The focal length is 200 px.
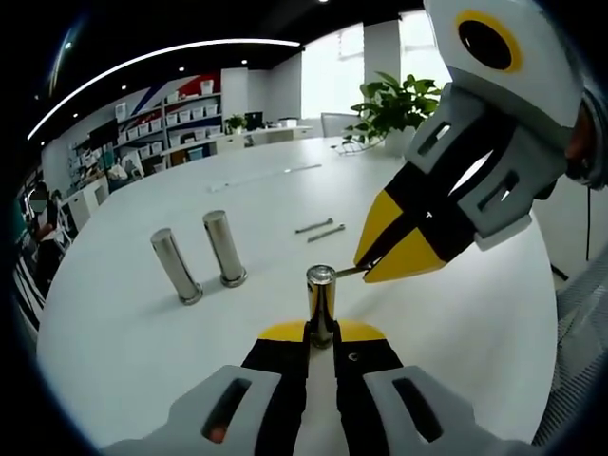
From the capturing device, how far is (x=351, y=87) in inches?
107.59

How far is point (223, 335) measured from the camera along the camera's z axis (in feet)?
0.40

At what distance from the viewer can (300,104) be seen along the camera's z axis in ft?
12.59

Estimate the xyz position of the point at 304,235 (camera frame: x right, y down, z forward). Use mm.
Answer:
(-14, 3, 234)

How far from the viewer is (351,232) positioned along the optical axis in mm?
238

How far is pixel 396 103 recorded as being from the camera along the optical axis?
1.961 feet

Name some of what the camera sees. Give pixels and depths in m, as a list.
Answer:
- metal pin (322,300): 0.094 m

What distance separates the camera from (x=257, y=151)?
2.653ft

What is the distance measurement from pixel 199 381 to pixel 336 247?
17.8 cm

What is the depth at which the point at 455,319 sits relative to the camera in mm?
125

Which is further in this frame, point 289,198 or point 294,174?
point 294,174

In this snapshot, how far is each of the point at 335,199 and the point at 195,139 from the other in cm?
486.6

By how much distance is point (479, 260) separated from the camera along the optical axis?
18.2 centimetres

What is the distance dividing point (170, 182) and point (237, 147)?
227.0cm

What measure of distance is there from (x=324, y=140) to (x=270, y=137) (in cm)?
288.6

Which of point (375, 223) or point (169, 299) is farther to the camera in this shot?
point (169, 299)

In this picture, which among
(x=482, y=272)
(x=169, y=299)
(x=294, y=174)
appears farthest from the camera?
(x=294, y=174)

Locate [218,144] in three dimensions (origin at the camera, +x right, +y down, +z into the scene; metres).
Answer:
(-1.318, -1.173, 2.266)
